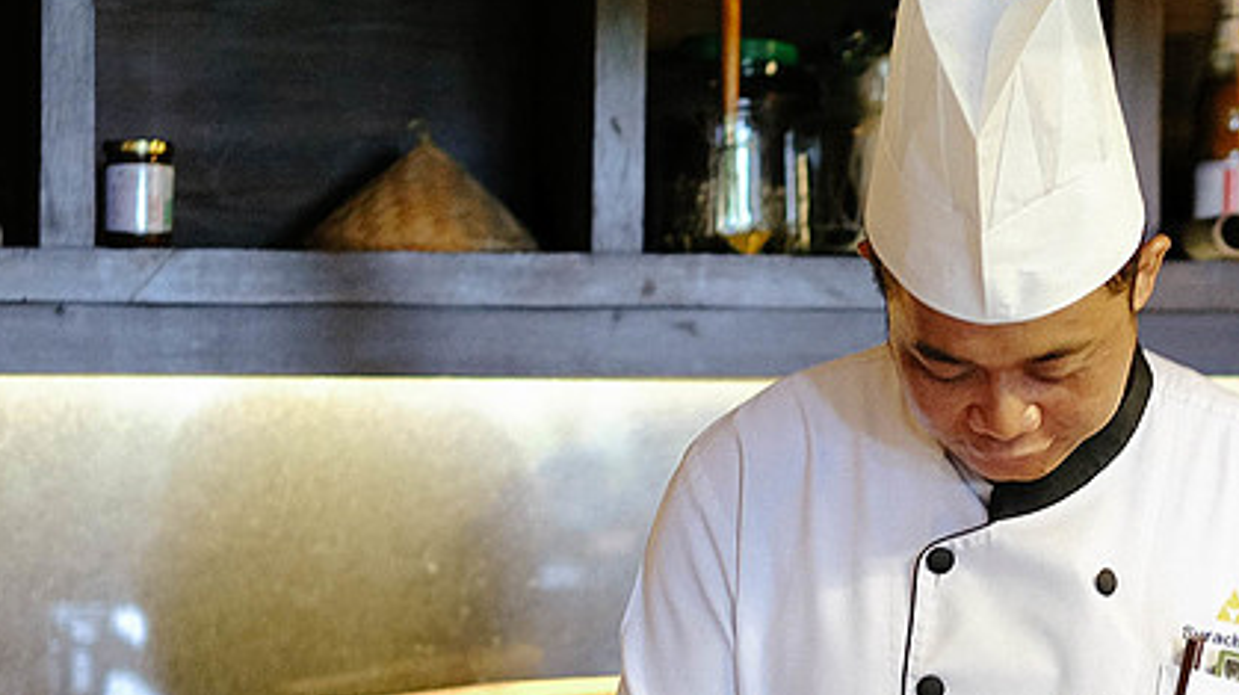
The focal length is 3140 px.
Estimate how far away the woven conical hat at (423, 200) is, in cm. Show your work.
Edges: (308, 238), (534, 238)
Actual size ≈ 24.1 cm
Size in the image = 534 − 308 = 226 px
Distance = focal length × actual size / size in the image = 3140 × 24.1 / 226 = 334.8 cm
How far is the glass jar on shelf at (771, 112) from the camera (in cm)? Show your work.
Edges: (772, 37), (772, 254)
Actual size ≈ 24.0 cm
Size in the image = 254 − 37 = 217 px
Distance = focal length × actual size / size in the image = 3140 × 24.0 / 217 = 347.3 cm
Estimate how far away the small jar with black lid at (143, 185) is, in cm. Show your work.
Edges: (138, 138), (138, 244)
Actual size ≈ 11.1 cm
Size in the image = 244 − 138 = 106 px
Distance = focal length × actual size / size in the image = 3140 × 11.1 / 106 = 328.8 cm
